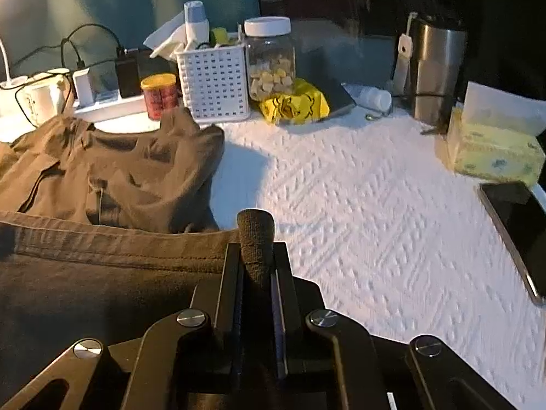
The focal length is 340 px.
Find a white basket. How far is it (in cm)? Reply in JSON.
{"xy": [212, 84], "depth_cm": 46.3}
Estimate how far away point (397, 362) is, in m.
0.06
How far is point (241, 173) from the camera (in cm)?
38.6
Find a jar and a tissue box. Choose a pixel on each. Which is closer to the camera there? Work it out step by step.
Jar: pixel (270, 59), depth ≈ 44.5 cm
Tissue box: pixel (494, 145), depth ≈ 31.3 cm
Depths: 31.3 < 44.5
Answer: tissue box
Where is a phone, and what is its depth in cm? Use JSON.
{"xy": [530, 237], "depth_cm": 24.3}
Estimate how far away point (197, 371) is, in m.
0.06
